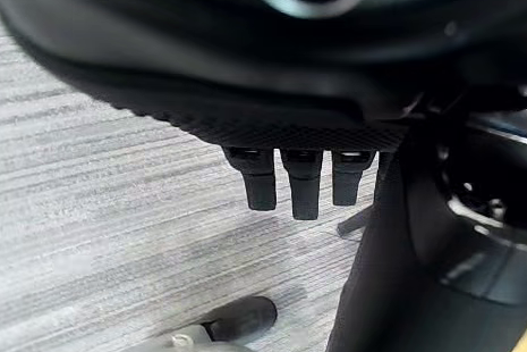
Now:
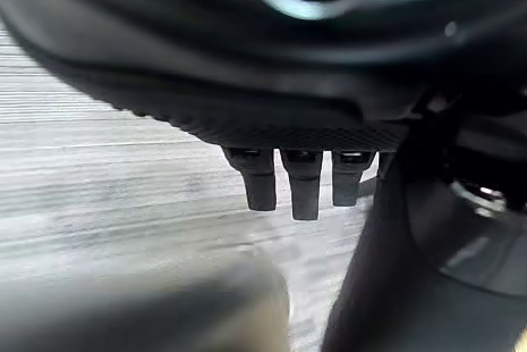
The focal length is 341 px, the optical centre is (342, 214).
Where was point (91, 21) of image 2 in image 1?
on the gripper
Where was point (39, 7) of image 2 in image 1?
on the gripper
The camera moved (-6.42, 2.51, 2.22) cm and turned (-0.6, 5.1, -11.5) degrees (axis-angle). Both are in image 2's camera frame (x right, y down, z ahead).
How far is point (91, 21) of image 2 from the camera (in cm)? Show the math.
Same point in image 1: it moves with the camera, so can't triangulate
Depth ~ 4.7 cm
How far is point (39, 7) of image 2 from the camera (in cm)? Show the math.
Same point in image 1: it moves with the camera, so can't triangulate
Depth ~ 4.7 cm
